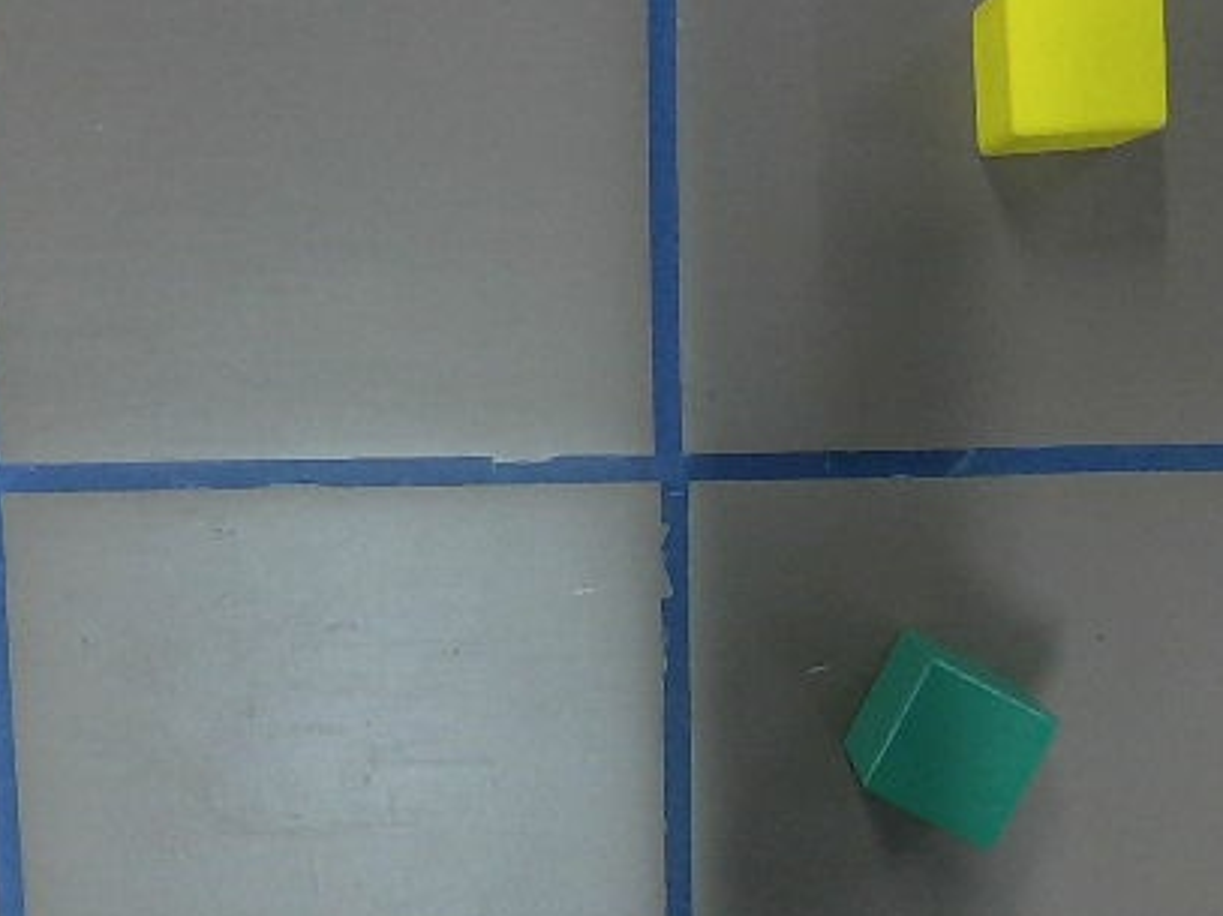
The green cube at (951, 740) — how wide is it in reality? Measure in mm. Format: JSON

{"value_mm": 63}

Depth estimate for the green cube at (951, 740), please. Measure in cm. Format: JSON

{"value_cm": 45.5}

